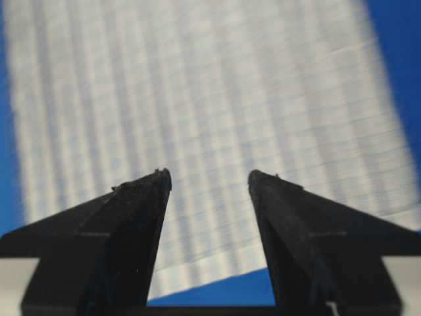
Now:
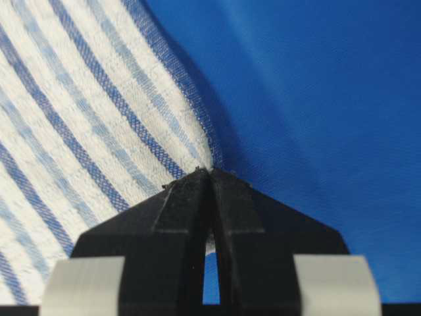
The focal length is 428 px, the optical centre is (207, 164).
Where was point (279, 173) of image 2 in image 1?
out of view
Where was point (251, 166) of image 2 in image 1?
out of view
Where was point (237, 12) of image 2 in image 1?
out of view
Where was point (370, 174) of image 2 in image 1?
out of view
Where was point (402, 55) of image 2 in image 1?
out of view
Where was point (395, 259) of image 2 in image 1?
out of view
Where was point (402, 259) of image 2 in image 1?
out of view
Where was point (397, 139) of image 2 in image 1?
out of view
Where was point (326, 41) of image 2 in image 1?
out of view
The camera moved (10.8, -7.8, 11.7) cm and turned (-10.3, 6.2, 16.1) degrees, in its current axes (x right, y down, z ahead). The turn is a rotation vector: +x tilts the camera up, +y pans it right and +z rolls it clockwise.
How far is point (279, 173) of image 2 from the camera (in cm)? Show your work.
Same point in image 1: out of view, so can't triangulate
Depth ≈ 17.5 cm
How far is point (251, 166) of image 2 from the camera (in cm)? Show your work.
Same point in image 1: out of view, so can't triangulate
Depth ≈ 17.4 cm
